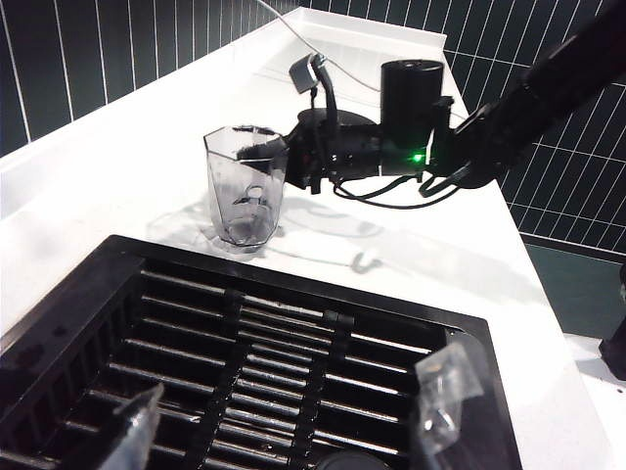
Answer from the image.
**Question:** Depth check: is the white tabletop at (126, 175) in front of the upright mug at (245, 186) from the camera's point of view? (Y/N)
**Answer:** N.

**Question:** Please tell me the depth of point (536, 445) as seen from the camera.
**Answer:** Approximately 0.351m.

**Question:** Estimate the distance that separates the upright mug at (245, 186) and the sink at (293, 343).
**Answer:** Approximately 0.164m.

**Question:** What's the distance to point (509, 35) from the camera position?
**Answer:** Approximately 1.680m.

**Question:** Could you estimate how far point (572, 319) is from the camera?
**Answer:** Approximately 1.686m.

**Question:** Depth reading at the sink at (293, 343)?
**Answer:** Approximately 0.449m.

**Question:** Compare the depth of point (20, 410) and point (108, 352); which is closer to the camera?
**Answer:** Point (20, 410).

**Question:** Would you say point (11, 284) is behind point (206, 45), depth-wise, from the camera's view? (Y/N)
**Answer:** N.

